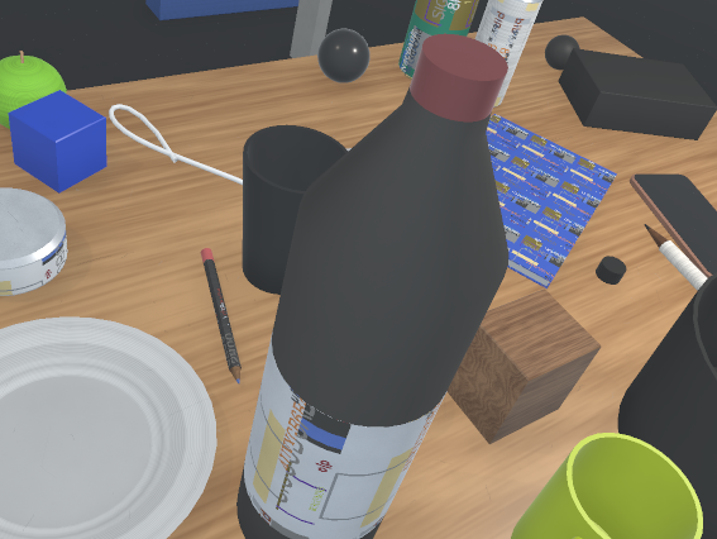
the bottle located at <376, 314> depth value: 11.1 inches
the cup located at <277, 204> depth value: 20.2 inches
the ball located at <559, 51> depth value: 37.0 inches
the phone located at <691, 222> depth value: 30.4 inches
the point at <148, 339> depth value: 20.0 inches
the point at <61, 454> depth value: 17.7 inches
